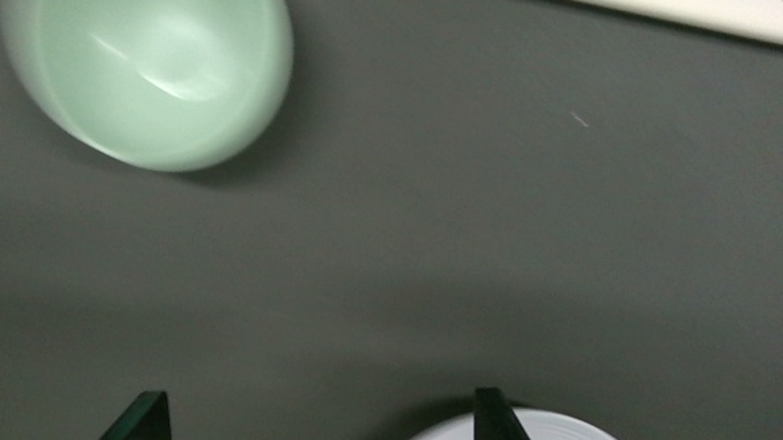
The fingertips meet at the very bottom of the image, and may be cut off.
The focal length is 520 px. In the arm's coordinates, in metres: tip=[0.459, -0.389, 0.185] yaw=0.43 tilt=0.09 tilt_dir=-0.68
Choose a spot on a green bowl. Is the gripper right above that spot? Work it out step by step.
Green bowl: at (148, 30)
Spot straight below the gripper: (329, 271)
Gap right in the picture ≈ -0.105 m
Gap up in the picture ≈ 0.156 m
Picture right, in the arm's axes = (cos(yaw), sin(yaw)) = (cos(0.43), sin(0.43)) = (0.909, 0.417)
Picture up, in the arm's axes = (-sin(yaw), cos(yaw)) = (-0.417, 0.909)
Move = gap right * picture right + gap up * picture up = -0.105 * (0.909, 0.417) + 0.156 * (-0.417, 0.909) = (-0.160, 0.098) m
New position = tip + move = (0.459, -0.389) + (-0.160, 0.098) = (0.299, -0.291) m
Length of the move = sqrt((-0.160)^2 + 0.098^2) = 0.188 m
Lined up (within 0.02 m)? 0.188 >= 0.02, so no
